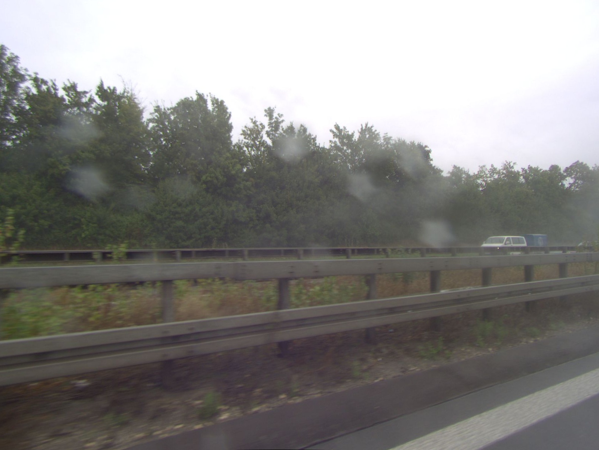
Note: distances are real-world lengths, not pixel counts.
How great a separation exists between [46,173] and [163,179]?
306 inches

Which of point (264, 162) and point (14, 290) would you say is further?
point (264, 162)

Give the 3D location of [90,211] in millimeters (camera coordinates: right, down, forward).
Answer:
(-14168, -893, 24394)

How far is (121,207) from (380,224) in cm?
2536

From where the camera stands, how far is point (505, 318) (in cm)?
618

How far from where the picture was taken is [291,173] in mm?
36137

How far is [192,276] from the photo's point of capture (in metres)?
3.47

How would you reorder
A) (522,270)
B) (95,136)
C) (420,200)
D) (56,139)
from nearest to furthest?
(522,270) → (56,139) → (95,136) → (420,200)

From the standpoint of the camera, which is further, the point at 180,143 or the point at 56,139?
the point at 180,143

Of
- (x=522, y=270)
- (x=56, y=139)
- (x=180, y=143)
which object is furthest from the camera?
(x=180, y=143)

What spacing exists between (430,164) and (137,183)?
3497 cm

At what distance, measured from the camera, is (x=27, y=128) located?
23332 millimetres

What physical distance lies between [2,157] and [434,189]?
42646 mm

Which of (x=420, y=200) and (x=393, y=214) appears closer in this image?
(x=393, y=214)

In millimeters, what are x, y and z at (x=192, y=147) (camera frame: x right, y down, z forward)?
(-9135, -6385, 31155)

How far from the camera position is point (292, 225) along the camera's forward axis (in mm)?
31750

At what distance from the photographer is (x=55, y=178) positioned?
80.5 ft

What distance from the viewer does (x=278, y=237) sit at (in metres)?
31.2

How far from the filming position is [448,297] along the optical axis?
521cm

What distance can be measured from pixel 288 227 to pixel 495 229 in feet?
108

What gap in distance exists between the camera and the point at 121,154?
1108 inches

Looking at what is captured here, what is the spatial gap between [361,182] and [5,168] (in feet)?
99.3

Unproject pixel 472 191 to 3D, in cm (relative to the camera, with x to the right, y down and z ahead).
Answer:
(2276, -428, 4986)
